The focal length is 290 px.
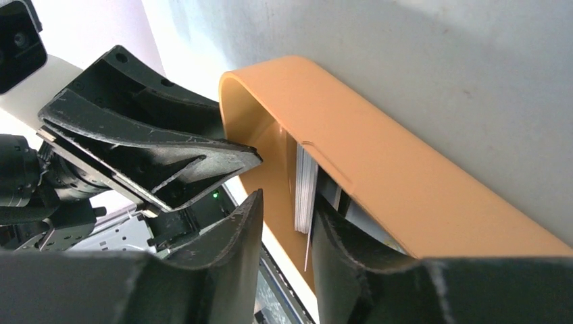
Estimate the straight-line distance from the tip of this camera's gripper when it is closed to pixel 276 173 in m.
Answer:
0.056

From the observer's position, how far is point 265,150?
0.201m

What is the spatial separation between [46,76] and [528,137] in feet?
0.824

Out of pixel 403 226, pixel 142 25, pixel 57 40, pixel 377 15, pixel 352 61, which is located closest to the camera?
pixel 403 226

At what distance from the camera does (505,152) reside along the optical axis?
0.281 ft

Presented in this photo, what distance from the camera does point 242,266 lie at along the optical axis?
75mm

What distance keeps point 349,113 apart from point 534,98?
5.6 cm

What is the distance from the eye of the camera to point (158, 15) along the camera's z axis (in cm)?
44.3

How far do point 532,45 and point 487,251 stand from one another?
0.053 meters

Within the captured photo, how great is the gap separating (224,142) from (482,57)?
0.138m

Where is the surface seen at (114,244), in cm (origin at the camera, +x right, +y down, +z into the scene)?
(-27.6, 13.1, 45.7)

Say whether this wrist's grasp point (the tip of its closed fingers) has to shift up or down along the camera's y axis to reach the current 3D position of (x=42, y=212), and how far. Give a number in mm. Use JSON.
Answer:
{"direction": "down", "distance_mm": 25}

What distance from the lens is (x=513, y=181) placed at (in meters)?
0.087

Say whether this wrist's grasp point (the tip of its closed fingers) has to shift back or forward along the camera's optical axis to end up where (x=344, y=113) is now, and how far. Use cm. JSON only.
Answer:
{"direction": "back", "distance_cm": 3.8}

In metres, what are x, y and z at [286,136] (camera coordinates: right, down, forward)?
(-0.002, -0.017, 0.192)

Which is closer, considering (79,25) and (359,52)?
(359,52)

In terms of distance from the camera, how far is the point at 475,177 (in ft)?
0.320

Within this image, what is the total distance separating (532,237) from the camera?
79mm

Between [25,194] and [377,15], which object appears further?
[25,194]

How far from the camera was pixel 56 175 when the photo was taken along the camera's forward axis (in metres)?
0.227

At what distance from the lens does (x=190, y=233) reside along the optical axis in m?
0.511

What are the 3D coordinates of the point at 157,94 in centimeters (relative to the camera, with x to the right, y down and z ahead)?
(-9.1, -4.7, 20.1)

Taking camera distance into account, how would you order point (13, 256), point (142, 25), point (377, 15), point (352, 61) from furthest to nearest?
point (142, 25)
point (352, 61)
point (377, 15)
point (13, 256)

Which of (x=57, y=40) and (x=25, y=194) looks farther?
(x=57, y=40)

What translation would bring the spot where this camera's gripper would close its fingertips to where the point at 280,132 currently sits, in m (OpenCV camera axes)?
(-0.004, -0.037, 0.046)

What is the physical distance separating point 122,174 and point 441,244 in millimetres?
184

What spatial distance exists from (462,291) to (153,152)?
0.629ft
